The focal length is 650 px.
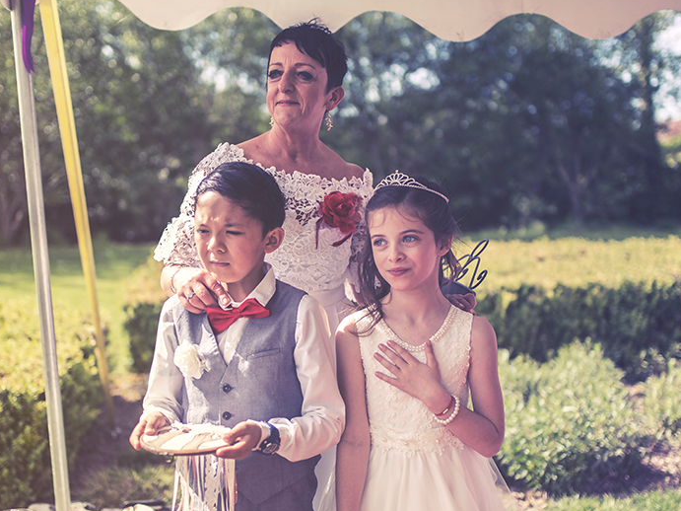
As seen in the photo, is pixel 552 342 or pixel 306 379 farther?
pixel 552 342

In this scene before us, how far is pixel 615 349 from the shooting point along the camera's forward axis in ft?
20.7

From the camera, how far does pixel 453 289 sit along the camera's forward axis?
2470 mm

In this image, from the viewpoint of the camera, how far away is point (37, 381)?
3887 millimetres

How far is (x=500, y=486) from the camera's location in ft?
7.86

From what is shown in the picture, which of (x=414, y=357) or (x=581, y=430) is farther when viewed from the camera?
(x=581, y=430)

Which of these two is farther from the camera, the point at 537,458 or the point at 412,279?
the point at 537,458

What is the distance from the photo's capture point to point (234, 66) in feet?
59.0

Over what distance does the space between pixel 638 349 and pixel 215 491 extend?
554 centimetres

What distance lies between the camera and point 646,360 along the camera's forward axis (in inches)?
243

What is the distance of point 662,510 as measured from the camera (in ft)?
12.5

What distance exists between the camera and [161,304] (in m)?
6.07

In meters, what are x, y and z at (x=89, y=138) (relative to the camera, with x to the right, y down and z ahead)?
(-6.74, -3.13, 17.24)

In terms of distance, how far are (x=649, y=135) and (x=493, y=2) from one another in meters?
18.7

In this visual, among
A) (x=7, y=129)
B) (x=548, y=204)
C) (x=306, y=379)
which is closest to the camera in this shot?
(x=306, y=379)

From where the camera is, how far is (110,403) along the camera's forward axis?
490 centimetres

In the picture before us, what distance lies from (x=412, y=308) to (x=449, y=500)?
2.07 feet

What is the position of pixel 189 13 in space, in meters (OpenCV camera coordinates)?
(-0.73, -1.16, 3.13)

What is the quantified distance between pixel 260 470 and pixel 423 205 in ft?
3.20

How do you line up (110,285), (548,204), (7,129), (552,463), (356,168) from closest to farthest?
(356,168) → (552,463) → (110,285) → (7,129) → (548,204)

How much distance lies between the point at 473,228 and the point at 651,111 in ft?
23.2

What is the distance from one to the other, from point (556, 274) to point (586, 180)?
45.2 feet

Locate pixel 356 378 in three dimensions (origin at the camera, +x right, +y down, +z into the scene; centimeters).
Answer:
(5, 40, 212)
